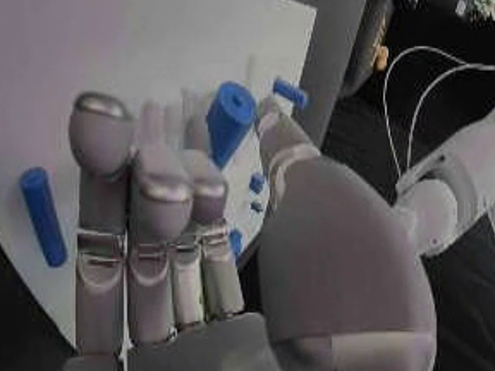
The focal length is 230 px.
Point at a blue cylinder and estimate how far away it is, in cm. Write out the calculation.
Location: (231, 115)
Edges: (208, 113), (245, 135)
Span in pixels = √((245 − 208)² + (135 − 113)²) = 43 px
Physical span ≈ 3.0 cm
Distance from the camera = focal length × physical span ÷ span in pixels = 230 × 3.0 ÷ 43 = 16.0 cm
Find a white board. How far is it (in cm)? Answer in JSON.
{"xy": [153, 33], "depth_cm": 11.7}
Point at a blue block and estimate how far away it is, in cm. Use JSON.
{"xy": [299, 98], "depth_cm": 24.5}
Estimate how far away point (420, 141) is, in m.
2.463
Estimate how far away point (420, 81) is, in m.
2.311
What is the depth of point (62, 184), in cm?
10.6
